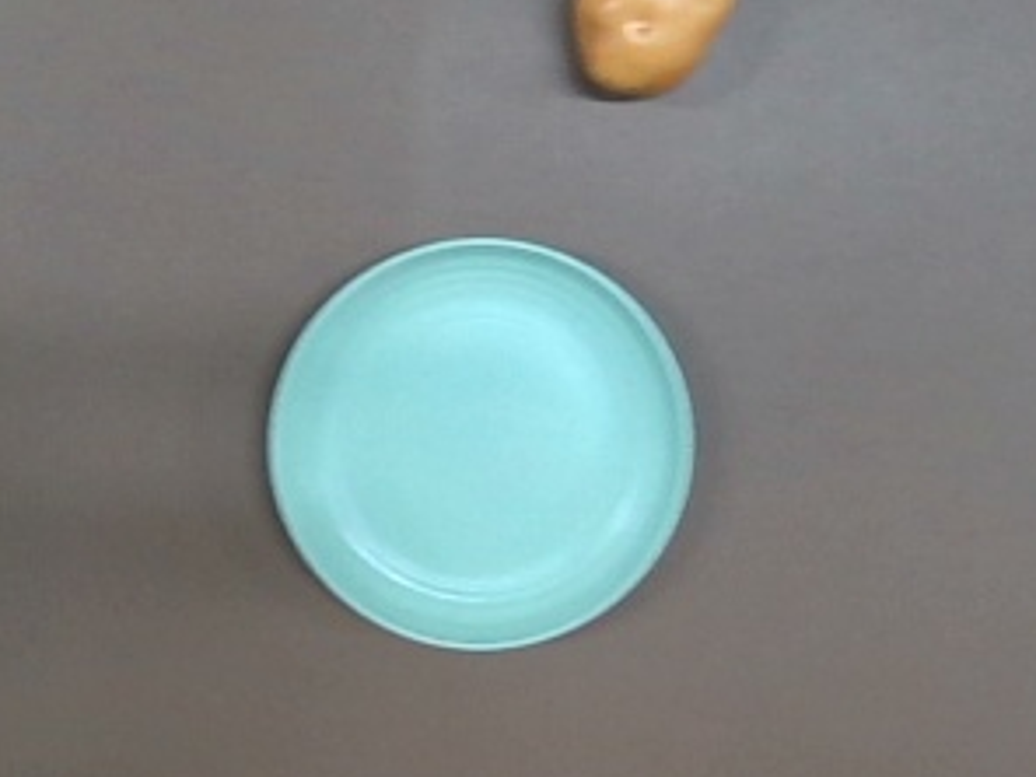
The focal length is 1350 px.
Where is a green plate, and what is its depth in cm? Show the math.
Position in the image: (481, 442)
Endpoints: (267, 444), (694, 444)
Size in the image = 694 - 267 = 427 px
Real size ~ 20.2 cm
Depth = focal length * real size / size in the image = 1350 * 20.2 / 427 = 63.9 cm
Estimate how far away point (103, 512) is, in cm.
66.1
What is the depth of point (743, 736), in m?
0.692
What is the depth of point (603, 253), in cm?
65.1
